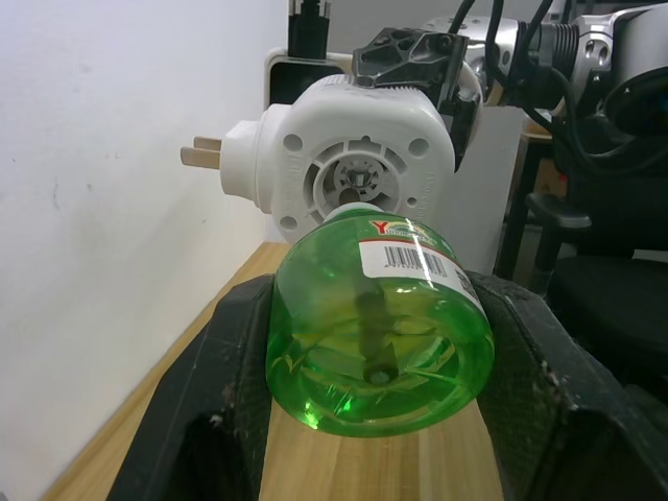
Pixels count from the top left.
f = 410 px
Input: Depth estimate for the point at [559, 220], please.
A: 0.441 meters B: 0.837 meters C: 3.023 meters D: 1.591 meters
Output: B
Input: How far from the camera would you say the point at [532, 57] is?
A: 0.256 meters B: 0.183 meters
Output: A
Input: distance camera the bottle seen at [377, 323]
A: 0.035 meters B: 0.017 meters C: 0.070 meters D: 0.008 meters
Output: C
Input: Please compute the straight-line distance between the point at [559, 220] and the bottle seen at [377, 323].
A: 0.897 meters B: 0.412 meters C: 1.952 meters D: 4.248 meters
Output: A
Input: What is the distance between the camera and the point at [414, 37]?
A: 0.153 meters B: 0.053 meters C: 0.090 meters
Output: A
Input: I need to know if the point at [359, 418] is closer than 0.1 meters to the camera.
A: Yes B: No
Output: A
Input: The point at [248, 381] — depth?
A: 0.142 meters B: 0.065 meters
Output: B
